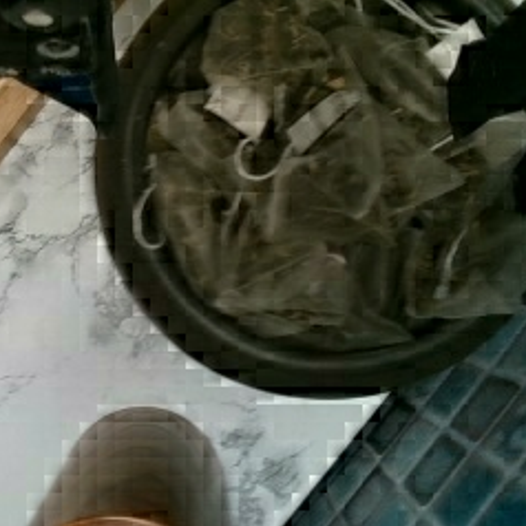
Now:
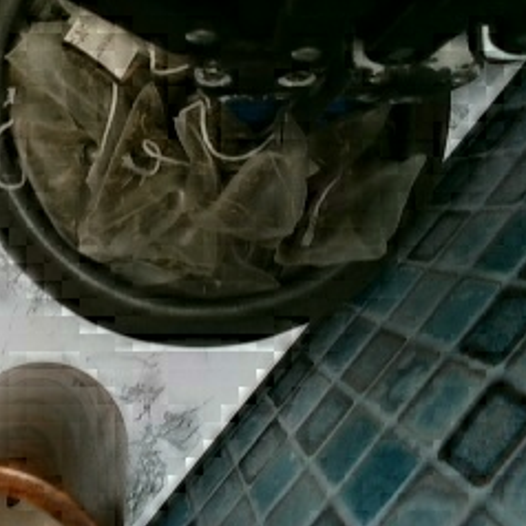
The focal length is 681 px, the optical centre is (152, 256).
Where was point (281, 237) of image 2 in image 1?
[412, 289]
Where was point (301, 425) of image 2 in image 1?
[409, 474]
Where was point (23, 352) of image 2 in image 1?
[123, 397]
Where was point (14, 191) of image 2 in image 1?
[154, 250]
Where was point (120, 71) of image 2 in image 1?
[255, 136]
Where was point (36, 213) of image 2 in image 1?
[170, 270]
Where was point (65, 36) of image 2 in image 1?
[205, 105]
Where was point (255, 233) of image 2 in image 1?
[383, 284]
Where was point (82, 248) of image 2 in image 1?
[217, 302]
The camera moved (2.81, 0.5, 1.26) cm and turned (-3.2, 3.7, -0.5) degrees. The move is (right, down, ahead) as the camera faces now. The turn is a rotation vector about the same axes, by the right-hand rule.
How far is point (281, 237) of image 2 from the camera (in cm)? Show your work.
Match in image 1: (412, 289)
Lens distortion: small
With the camera's turn undone = (412, 289) rotated by (3.2, -3.7, 0.5) degrees = (362, 253)
Parallax in x = 362 − 281 = 81 px
Pixels from centre = 362 − 152 = 210 px
Depth = (focal length × move right − pixels from centre × move ahead) / parallax = (681 × 2.81 − 210 × 1.26) / 81 = (1913.61 − 264.6) / 81 = 1649.01 / 81 = 20.4 cm
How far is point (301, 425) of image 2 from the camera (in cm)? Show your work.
Match in image 1: (409, 474)
Lens distortion: small
With the camera's turn undone = (409, 474) rotated by (3.2, -3.7, 0.5) degrees = (355, 431)
Parallax in x = 355 − 301 = 54 px
Pixels from centre = 355 − 152 = 203 px
Depth = (focal length × move right − pixels from centre × move ahead) / parallax = (681 × 2.81 − 203 × 1.26) / 54 = (1913.61 − 255.78) / 54 = 1657.83 / 54 = 30.7 cm
